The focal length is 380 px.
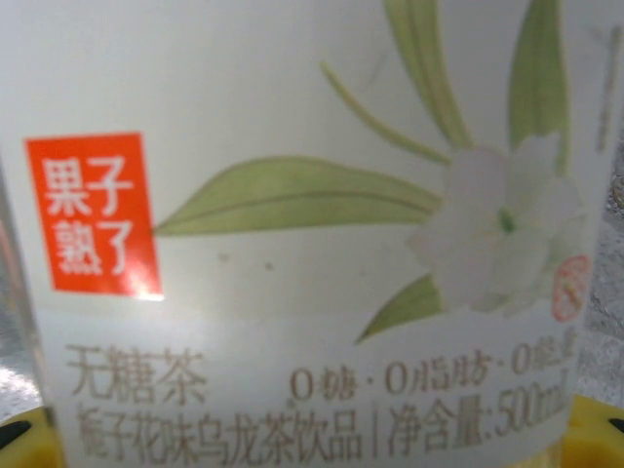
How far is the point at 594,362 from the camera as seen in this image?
134mm

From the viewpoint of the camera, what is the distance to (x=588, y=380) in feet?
0.440

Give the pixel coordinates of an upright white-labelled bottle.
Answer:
(312,244)

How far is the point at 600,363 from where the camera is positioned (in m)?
0.134

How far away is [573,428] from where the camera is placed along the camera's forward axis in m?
0.058

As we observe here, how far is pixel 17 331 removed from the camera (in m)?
0.125

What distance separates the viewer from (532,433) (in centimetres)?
6.5

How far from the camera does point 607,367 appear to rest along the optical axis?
0.134 meters
